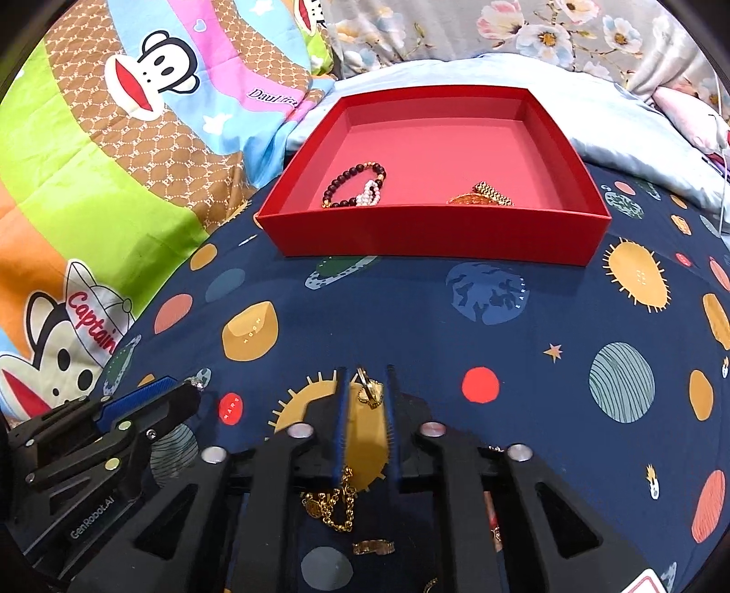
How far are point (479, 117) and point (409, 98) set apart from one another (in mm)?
92

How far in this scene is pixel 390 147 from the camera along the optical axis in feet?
0.92

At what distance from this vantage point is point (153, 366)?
182 mm

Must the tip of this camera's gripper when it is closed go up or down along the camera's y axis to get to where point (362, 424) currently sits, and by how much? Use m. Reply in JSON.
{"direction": "down", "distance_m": 0.022}

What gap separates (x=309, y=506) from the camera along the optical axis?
108 millimetres

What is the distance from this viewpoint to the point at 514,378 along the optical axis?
0.13m

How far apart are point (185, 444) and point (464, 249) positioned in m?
0.22

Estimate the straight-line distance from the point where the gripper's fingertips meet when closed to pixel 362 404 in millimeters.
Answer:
16

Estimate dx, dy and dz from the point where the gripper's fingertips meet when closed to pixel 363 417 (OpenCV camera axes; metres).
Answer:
(-0.002, 0.019, 0.005)

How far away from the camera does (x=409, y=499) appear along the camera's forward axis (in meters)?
0.10

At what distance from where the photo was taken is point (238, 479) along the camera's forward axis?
0.06 m

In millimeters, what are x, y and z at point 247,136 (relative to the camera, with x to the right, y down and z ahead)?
(-178, -257, 340)

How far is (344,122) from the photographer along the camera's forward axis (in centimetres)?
31.4

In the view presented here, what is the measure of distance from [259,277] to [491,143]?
0.895 ft

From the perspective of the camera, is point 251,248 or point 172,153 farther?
point 172,153

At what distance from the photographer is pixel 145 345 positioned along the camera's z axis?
201 mm

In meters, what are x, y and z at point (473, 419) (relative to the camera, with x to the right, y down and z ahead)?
(0.051, 0.053, 0.120)

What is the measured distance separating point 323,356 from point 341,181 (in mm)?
185

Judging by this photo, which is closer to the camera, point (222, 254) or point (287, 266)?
point (287, 266)

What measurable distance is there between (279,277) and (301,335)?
0.211 feet

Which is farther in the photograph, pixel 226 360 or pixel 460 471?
pixel 226 360

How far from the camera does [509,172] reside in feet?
0.72

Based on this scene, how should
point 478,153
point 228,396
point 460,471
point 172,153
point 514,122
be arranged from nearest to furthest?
point 460,471, point 228,396, point 478,153, point 514,122, point 172,153

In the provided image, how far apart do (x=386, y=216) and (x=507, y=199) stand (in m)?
0.11

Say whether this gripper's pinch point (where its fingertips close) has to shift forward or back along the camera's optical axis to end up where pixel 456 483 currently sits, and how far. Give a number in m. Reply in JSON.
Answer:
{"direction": "back", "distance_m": 0.078}

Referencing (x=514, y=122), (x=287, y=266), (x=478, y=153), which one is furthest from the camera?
(x=514, y=122)

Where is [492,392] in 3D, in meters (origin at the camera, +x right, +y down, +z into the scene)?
(0.063, 0.042, 0.126)
